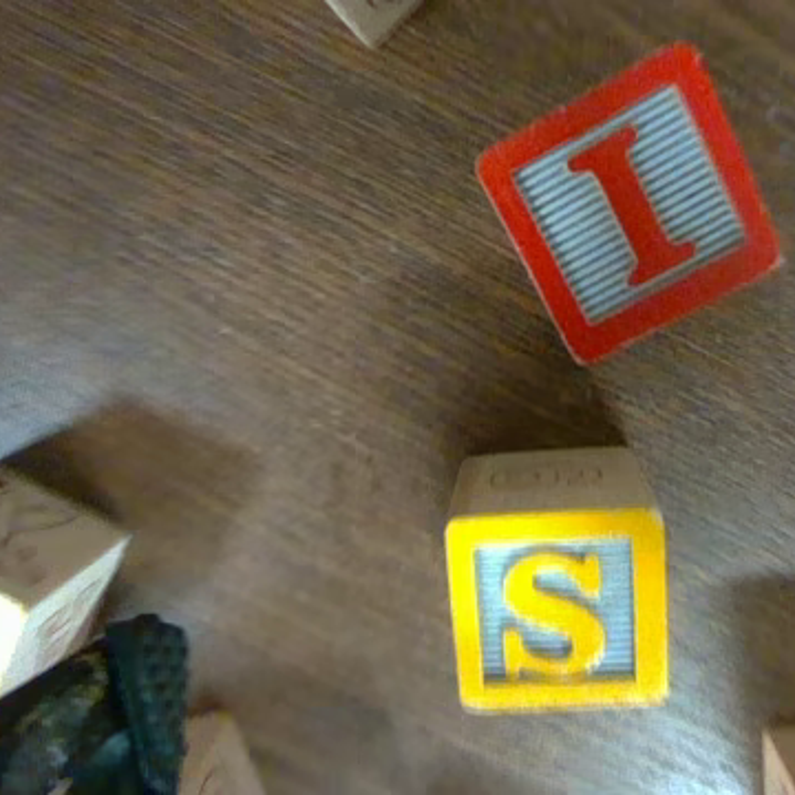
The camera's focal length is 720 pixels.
To grasp the yellow-faced cube located at (553, 522), the gripper must open about 30 mm.
Along the camera's viewing axis, the yellow-faced cube located at (553, 522) is 100 mm out.
